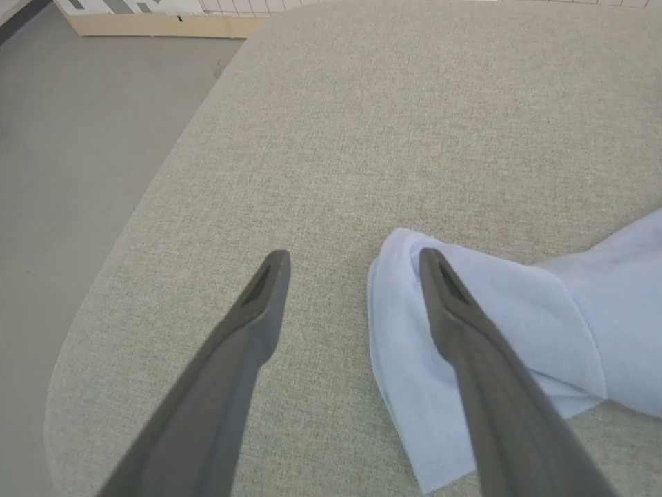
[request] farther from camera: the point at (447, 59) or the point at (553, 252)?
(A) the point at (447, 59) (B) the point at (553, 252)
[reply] (A)
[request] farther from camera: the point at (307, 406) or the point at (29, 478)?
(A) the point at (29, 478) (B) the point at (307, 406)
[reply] (A)
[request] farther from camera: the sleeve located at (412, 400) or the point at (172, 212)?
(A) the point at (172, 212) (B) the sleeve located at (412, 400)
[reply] (A)
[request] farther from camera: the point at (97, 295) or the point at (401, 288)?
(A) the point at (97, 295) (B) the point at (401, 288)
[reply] (A)
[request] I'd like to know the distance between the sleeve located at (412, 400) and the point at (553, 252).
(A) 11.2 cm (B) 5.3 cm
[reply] (A)
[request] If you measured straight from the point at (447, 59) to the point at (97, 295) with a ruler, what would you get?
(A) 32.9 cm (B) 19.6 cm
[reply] (A)
